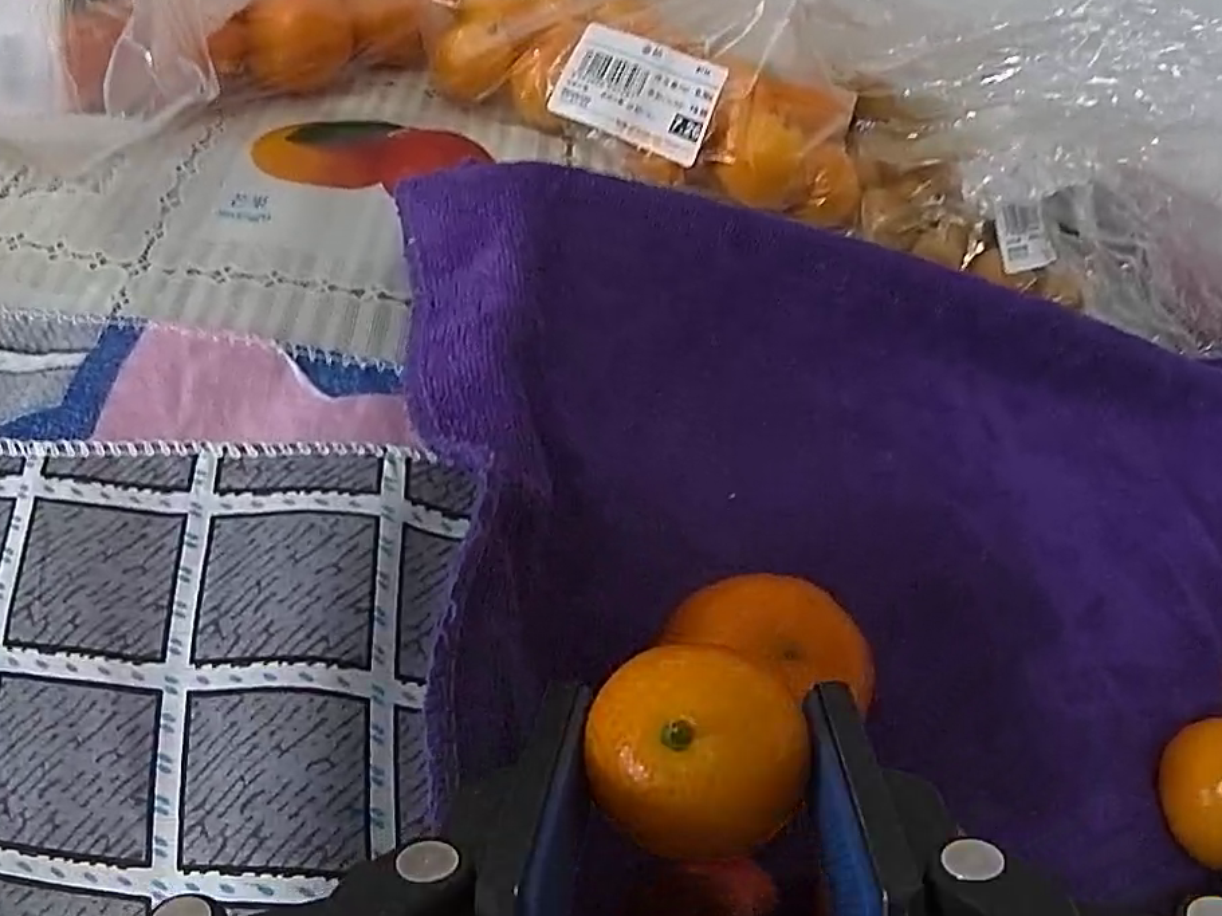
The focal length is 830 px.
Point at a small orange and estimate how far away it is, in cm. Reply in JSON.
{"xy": [788, 626], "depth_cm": 14.4}
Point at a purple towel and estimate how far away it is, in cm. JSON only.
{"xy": [1056, 517], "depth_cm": 24.3}
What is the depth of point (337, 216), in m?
0.209
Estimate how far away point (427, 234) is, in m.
0.179
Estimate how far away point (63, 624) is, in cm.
12.3
